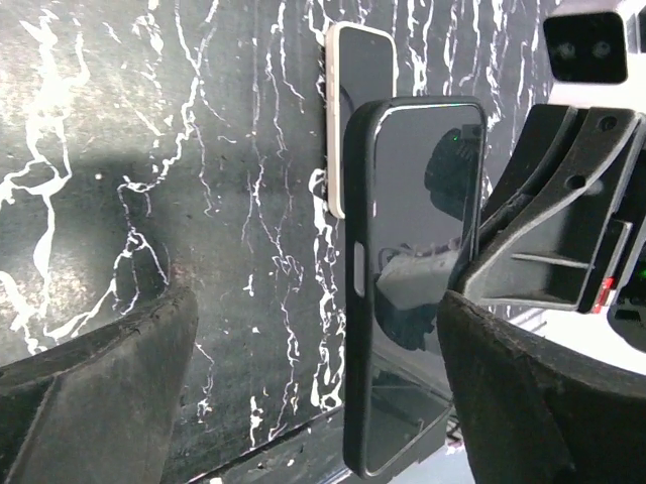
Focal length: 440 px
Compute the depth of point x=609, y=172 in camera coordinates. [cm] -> approx. 20.5 cm
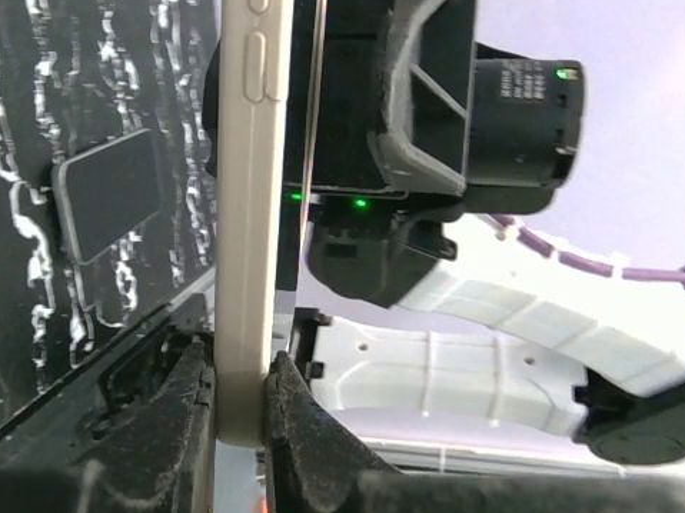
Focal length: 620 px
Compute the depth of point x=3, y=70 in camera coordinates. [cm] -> approx. 33.7 cm
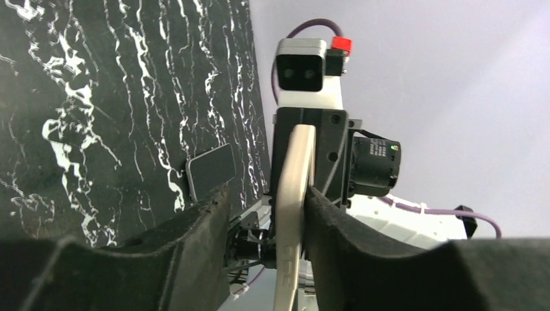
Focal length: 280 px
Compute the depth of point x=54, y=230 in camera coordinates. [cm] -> approx. 26.4 cm
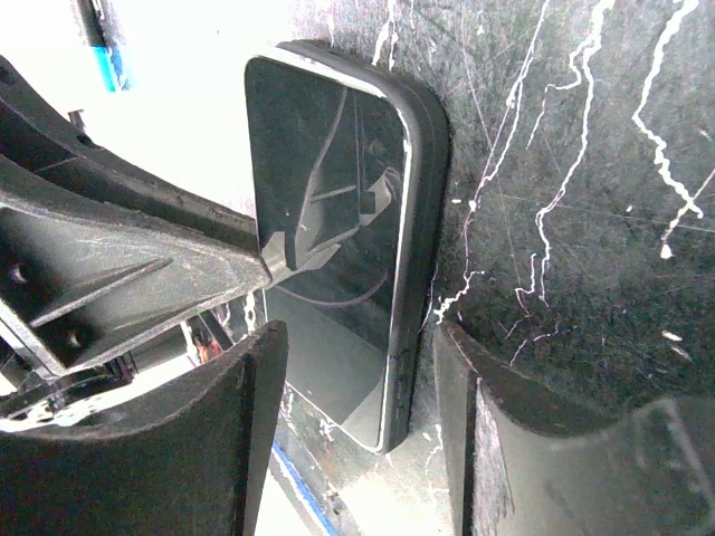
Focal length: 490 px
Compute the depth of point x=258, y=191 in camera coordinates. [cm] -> approx. 18.7 cm
